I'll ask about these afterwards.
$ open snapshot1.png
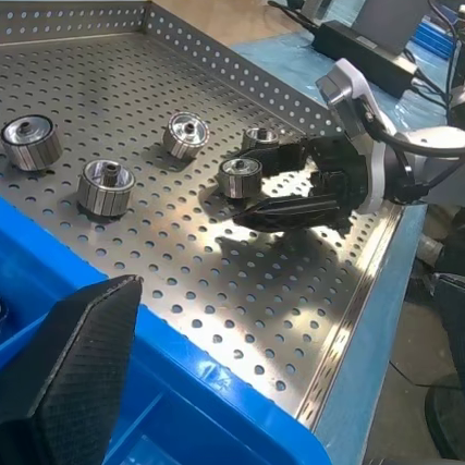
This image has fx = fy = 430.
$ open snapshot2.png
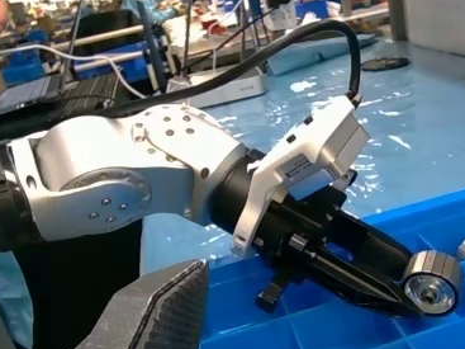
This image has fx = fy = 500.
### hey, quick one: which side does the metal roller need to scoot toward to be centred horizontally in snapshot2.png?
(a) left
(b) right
a

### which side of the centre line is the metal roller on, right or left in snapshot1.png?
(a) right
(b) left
b

